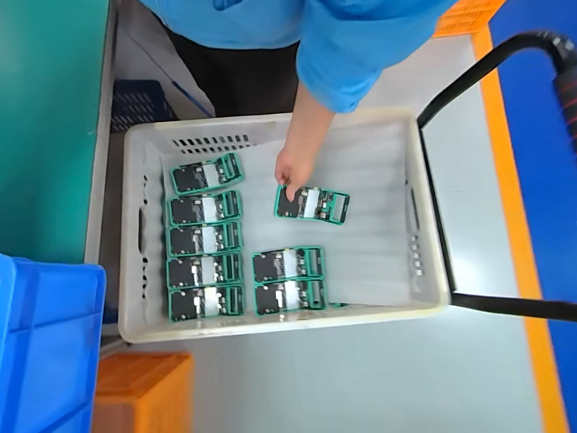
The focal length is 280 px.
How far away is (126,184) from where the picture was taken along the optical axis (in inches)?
23.95

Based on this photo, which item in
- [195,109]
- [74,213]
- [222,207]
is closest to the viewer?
[74,213]

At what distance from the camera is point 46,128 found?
45.5 centimetres

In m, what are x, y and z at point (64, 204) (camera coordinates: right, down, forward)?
(-0.330, -0.018, 0.414)

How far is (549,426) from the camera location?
3.552ft

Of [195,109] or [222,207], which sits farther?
[195,109]

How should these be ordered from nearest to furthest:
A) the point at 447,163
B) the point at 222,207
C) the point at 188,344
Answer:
the point at 222,207
the point at 188,344
the point at 447,163

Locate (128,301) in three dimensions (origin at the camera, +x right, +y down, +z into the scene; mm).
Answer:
(-321, 169, 563)

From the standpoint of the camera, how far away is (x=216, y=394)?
101.8 cm

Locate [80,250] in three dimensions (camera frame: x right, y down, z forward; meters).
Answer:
(-0.298, 0.048, 0.402)

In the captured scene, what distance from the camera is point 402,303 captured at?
618 mm

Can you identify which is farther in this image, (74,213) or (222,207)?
(222,207)

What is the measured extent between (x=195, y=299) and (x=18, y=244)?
1.219ft

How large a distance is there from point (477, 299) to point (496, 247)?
602 mm

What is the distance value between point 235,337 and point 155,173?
2.324 ft

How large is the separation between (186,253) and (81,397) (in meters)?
0.37

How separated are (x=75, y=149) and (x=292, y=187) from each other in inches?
14.50

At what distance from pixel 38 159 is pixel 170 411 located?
78.1cm

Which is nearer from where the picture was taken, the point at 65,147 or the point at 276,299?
the point at 65,147

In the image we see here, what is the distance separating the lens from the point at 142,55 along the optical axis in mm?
900

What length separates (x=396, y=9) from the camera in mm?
248

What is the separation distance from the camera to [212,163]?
767mm

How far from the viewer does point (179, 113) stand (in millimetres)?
963
